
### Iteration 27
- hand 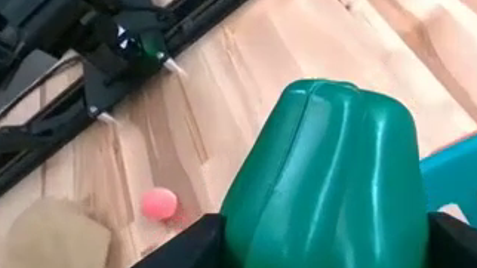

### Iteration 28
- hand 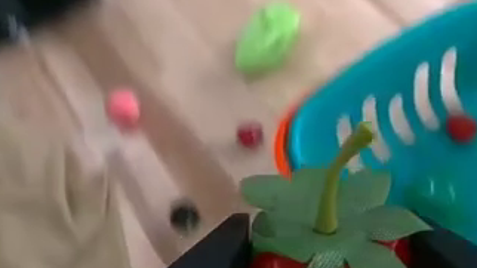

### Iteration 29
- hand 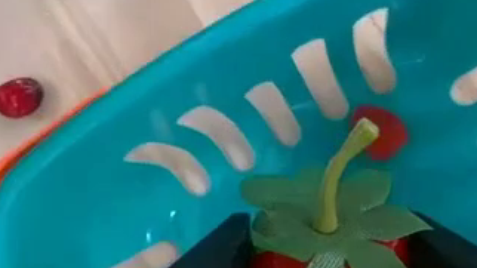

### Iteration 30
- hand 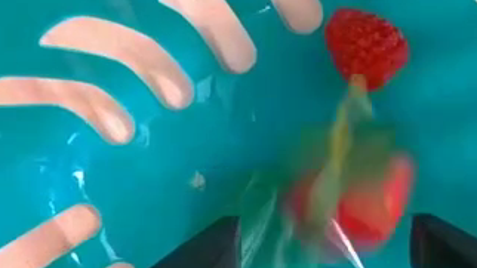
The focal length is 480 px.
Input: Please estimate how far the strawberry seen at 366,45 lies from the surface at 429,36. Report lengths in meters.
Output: 0.024
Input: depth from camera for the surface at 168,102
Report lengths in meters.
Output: 0.176
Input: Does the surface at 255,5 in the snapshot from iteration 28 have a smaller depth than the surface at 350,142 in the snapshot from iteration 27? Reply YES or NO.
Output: NO
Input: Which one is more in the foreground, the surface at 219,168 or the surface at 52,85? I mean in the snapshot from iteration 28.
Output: surface at 219,168
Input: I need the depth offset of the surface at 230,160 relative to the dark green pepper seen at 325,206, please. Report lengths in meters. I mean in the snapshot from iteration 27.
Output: 0.369
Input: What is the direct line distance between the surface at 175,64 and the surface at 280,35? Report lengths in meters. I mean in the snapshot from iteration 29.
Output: 0.036
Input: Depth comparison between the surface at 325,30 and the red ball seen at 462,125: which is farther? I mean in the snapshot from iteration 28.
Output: surface at 325,30
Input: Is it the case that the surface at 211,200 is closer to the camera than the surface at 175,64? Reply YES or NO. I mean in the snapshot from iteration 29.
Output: NO
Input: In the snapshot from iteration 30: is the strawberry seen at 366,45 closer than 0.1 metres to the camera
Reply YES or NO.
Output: NO
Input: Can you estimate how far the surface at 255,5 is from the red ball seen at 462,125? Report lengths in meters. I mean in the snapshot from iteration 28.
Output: 0.259
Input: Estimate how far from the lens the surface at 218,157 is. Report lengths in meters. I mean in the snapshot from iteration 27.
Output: 0.469
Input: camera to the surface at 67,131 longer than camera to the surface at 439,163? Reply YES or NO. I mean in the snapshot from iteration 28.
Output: YES
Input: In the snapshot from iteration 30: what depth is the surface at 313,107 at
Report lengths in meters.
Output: 0.167
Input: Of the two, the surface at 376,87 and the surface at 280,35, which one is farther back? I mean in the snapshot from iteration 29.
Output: surface at 376,87
